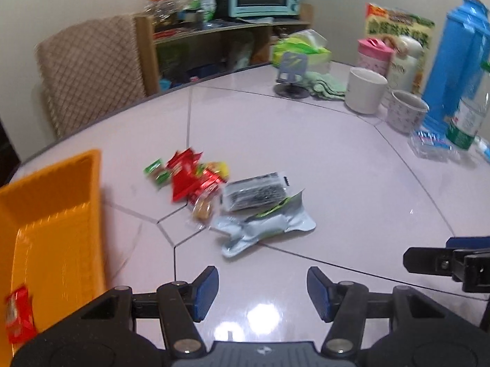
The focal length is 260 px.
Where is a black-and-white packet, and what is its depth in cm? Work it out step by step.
Location: (257, 192)
Opposite edges: (220, 201), (287, 187)
Span in the image = √((287 − 220)² + (201 − 187)²) = 68 px
True span ≈ 8.3 cm
Depth = focal length × true span ÷ span in the image = 260 × 8.3 ÷ 68 = 31.7 cm
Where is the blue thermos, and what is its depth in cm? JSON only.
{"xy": [458, 62], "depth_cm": 34.8}
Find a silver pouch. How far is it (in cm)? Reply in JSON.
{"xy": [263, 230], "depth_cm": 27.9}
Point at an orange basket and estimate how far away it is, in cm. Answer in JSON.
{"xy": [51, 232], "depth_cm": 27.0}
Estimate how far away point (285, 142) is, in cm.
41.9
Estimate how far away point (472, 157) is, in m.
0.461
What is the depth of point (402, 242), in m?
0.301
